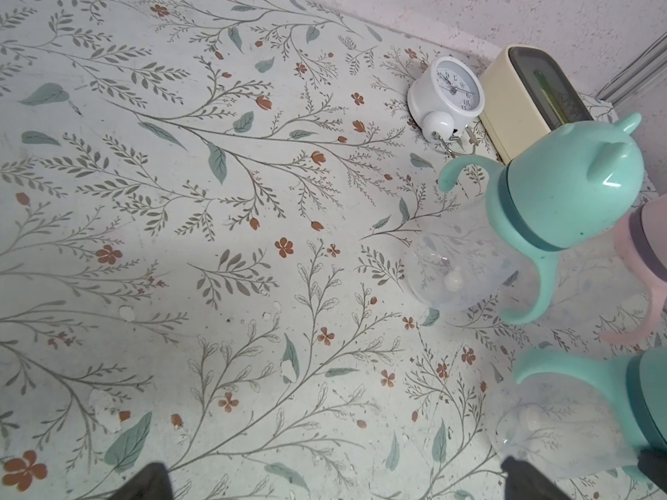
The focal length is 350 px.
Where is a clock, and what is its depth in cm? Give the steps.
Position in the image: (446, 92)
Opposite edges: (420, 76), (469, 124)
Size in the image = sqrt((469 - 420)^2 + (124 - 76)^2) = 69 px
Real size: about 7.4 cm
Distance = focal length * real size / size in the image = 350 * 7.4 / 69 = 37.5 cm
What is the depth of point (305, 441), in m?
0.245
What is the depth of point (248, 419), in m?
0.236
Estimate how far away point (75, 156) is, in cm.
25.5
